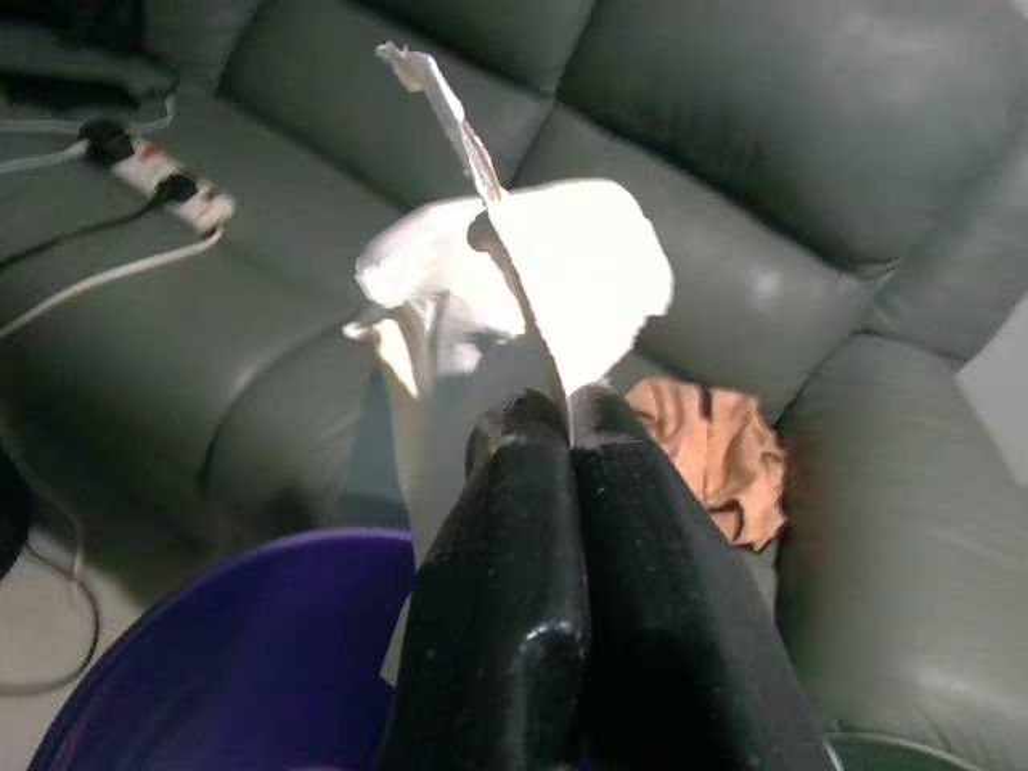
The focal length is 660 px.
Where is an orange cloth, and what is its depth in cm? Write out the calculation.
Pixel: (713, 450)
Edge pixels: (676, 380), (784, 526)
Apparent size = sqrt((784 - 676)**2 + (526 - 380)**2) = 182 px
True size ~ 20.7 cm
Distance from the camera = focal length * true size / apparent size = 660 * 20.7 / 182 = 75.1 cm
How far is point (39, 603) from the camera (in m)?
0.788
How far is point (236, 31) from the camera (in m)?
1.011
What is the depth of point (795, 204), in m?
0.841
